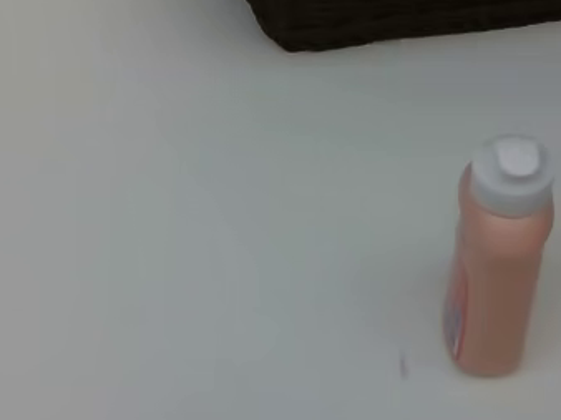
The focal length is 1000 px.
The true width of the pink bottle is 32 millimetres.
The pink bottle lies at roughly 362 millimetres from the camera.
